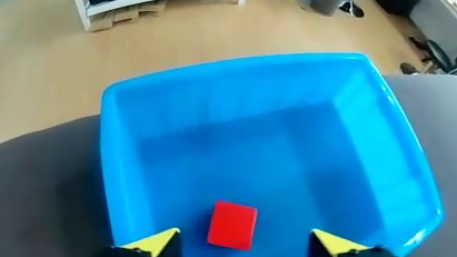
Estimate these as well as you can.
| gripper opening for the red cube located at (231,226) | 29 millimetres |
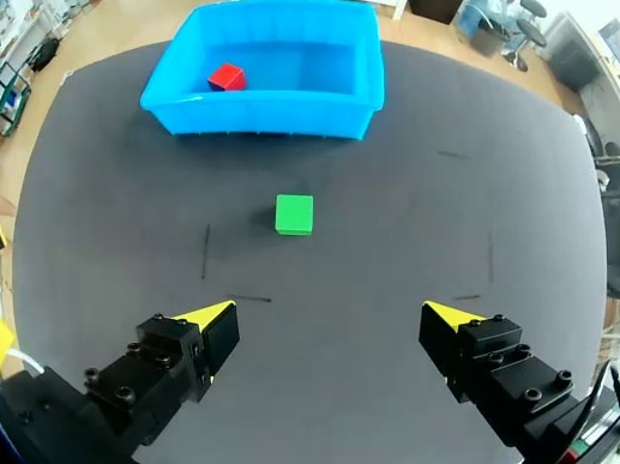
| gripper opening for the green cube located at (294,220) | 30 millimetres |
